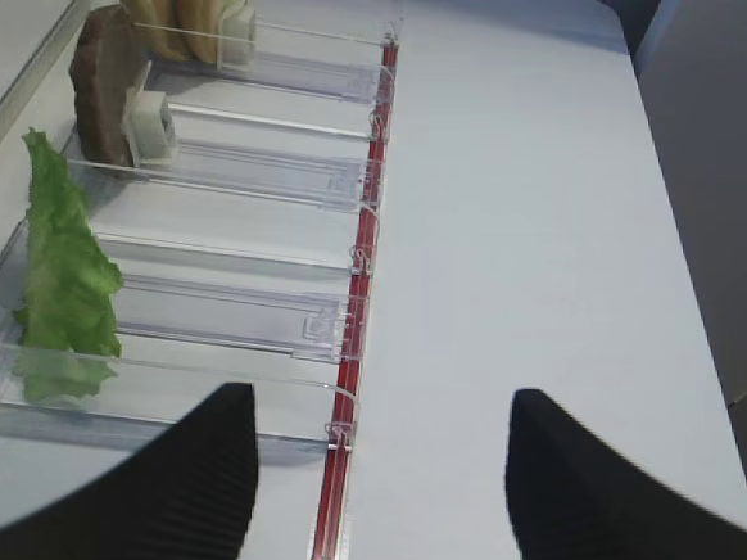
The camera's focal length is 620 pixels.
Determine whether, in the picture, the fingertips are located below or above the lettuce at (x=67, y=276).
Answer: Below.
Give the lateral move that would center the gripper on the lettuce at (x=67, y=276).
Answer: Left by 15.5 cm.
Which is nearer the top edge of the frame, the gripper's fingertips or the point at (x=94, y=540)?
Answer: The gripper's fingertips.
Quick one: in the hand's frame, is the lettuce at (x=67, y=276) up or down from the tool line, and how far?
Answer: Down by 3.8 cm.
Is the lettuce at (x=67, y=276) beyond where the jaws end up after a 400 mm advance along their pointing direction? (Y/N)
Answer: N.
